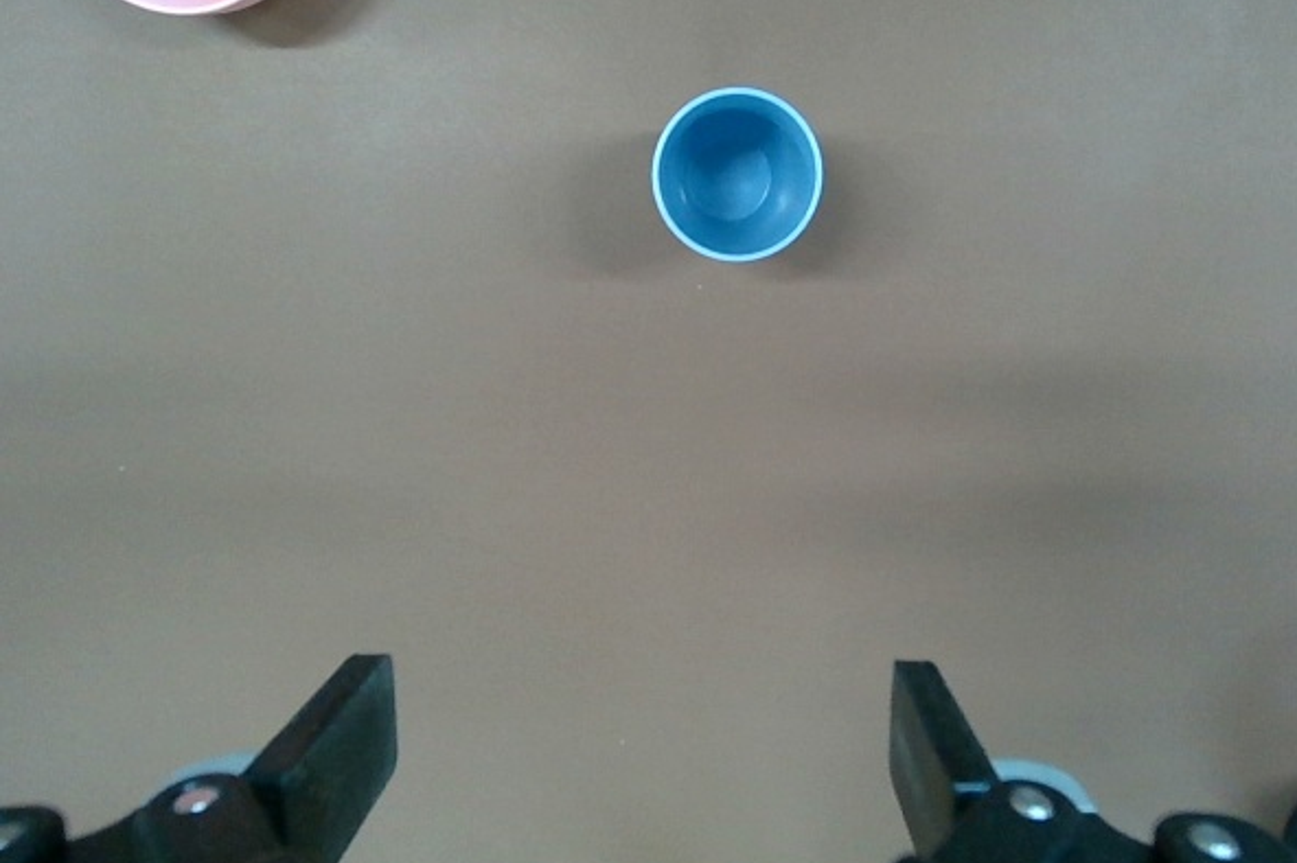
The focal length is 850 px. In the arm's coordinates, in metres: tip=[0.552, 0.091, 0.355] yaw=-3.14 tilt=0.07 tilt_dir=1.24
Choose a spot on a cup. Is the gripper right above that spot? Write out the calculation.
Cup: pixel (737, 160)
Where the gripper would land: (696, 364)
Offset right in the picture ≈ 0.025 m
Offset up in the picture ≈ 0.120 m
Picture right, in the arm's axes = (cos(yaw), sin(yaw)) = (cos(-3.14), sin(-3.14)) = (-1.000, -0.002)
Picture up, in the arm's axes = (-sin(yaw), cos(yaw)) = (0.002, -1.000)
Move = offset right × picture right + offset up × picture up = 0.025 × (-1.000, -0.002) + 0.120 × (0.002, -1.000) = (-0.025, -0.120) m
New position = tip + move = (0.552, 0.091) + (-0.025, -0.120) = (0.527, -0.029) m
Length of the move = √((-0.025)² + (-0.120)²) = 0.123 m
Lined up (within 0.02 m)? 0.123 ≥ 0.02, so no
